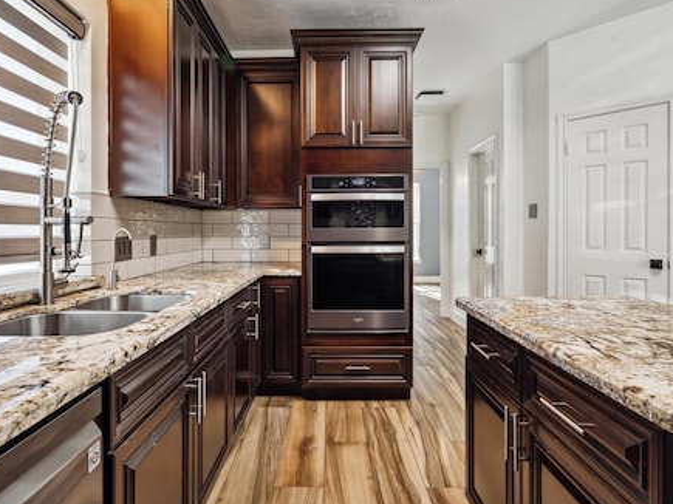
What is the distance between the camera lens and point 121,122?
2.30 meters

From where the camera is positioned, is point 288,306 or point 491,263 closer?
point 288,306

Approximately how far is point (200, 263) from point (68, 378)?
118 inches

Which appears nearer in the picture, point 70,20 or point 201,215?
point 70,20

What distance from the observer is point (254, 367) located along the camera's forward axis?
310cm

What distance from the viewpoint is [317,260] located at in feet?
10.5

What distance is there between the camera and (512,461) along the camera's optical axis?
1.47 m

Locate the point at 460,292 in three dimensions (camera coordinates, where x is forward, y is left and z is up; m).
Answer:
(5.95, -1.51, -0.49)

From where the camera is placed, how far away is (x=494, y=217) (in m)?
5.11

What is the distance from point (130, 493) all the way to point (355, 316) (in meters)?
2.13

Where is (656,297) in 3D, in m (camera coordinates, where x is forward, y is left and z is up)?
(3.41, -2.23, -0.31)

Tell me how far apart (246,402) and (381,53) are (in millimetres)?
2374

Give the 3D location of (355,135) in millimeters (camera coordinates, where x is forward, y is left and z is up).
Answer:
(3157, -121, 777)

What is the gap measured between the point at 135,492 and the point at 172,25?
2027 millimetres

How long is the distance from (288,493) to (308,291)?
1327 mm

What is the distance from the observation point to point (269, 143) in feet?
11.8

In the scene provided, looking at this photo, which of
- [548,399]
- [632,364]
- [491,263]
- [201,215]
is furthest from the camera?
[491,263]

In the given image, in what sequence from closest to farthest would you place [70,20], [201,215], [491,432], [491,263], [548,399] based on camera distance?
[548,399] < [491,432] < [70,20] < [201,215] < [491,263]

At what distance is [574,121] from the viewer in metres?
3.74

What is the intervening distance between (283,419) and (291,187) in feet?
5.40

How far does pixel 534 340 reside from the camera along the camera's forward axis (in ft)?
4.09

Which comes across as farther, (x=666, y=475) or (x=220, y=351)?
(x=220, y=351)

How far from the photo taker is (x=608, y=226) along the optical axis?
3632mm
